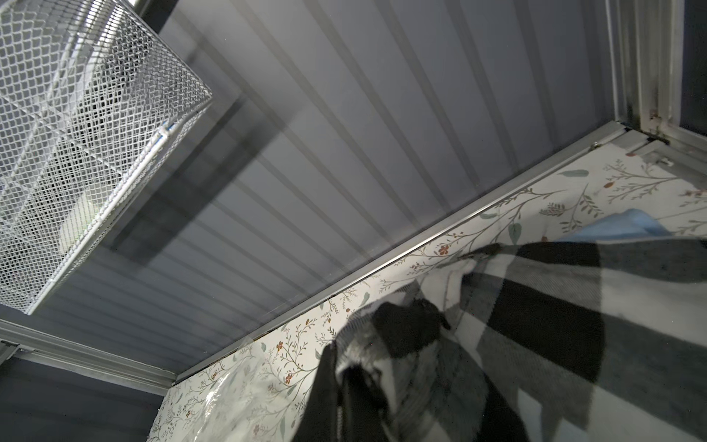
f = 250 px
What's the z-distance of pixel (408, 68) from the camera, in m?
0.295 meters.

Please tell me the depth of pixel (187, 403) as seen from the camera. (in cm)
60.6 centimeters.

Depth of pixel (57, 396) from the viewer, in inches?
23.6 inches.

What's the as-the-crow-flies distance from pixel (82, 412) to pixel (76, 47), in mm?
811 millimeters.

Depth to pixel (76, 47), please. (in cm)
24.1 centimeters.

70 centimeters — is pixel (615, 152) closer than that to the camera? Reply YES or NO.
YES.

